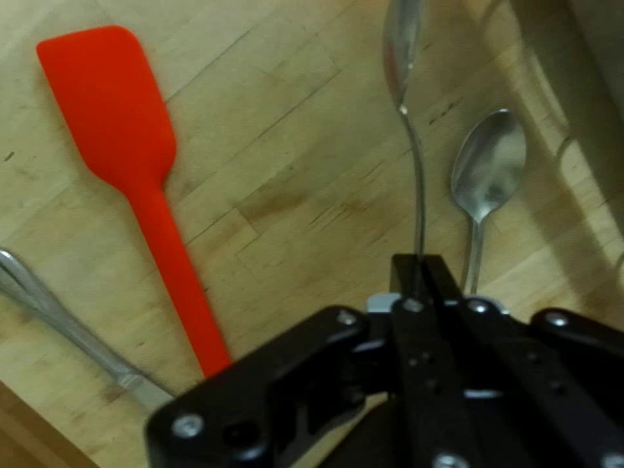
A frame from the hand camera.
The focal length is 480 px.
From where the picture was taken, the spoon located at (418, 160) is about 281 millimetres away.
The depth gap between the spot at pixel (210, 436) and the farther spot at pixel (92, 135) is 188 millimetres.
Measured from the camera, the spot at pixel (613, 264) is 303 millimetres away.
